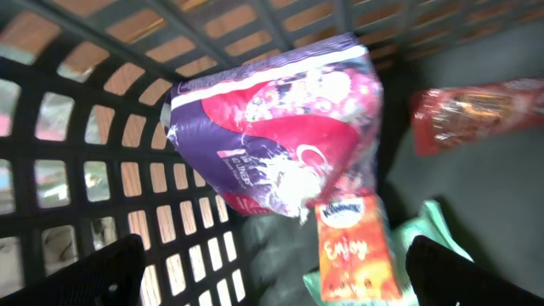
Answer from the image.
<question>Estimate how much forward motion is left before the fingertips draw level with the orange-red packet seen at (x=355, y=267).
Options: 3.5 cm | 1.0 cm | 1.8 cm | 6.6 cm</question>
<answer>6.6 cm</answer>
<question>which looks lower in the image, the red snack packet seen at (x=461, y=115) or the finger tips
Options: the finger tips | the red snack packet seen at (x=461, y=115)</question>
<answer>the finger tips</answer>
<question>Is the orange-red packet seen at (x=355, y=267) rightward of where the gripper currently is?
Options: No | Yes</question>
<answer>Yes</answer>
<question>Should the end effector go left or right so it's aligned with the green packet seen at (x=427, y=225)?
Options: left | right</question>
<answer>right</answer>
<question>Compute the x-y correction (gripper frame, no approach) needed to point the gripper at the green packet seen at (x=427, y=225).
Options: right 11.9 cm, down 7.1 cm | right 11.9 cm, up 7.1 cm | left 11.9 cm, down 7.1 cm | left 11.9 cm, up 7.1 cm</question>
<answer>right 11.9 cm, down 7.1 cm</answer>
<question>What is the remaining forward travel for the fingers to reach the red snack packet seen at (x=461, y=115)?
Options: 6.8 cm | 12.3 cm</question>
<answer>12.3 cm</answer>
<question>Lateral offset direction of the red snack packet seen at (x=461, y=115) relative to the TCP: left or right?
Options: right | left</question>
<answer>right</answer>
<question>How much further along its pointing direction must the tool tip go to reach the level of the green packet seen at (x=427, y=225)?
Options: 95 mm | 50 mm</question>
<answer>95 mm</answer>
